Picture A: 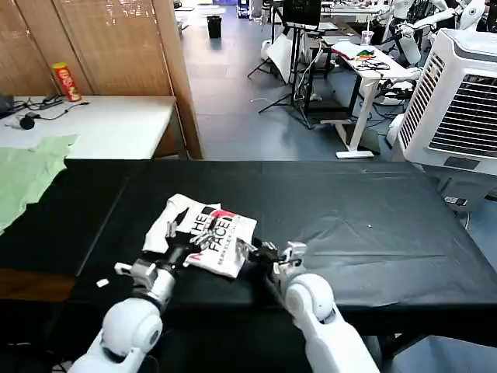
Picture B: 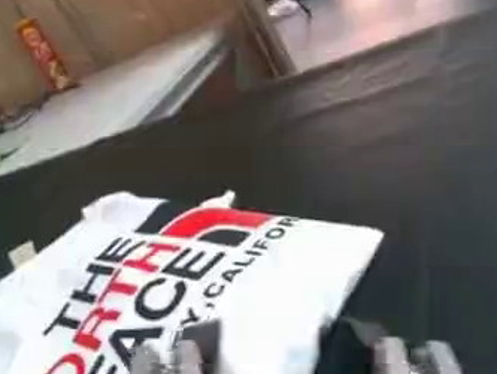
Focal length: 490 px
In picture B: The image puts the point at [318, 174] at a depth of 381 millimetres.
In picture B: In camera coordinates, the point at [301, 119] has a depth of 483 millimetres.
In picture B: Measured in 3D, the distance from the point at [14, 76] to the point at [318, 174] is 1597 millimetres.
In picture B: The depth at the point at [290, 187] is 384 millimetres.
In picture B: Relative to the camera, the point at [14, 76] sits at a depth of 1684 millimetres.
